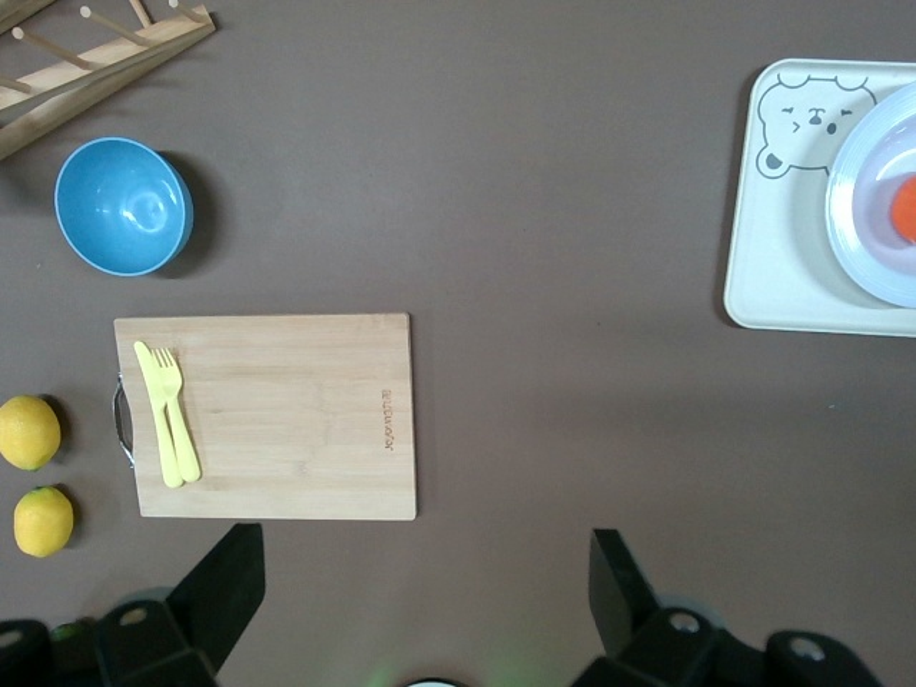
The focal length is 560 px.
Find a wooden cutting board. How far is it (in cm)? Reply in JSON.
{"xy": [296, 401], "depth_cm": 61.7}
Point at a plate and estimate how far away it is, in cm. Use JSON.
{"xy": [876, 158], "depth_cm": 55.6}
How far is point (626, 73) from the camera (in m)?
0.554
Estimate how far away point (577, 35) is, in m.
0.550
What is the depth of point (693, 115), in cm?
55.9
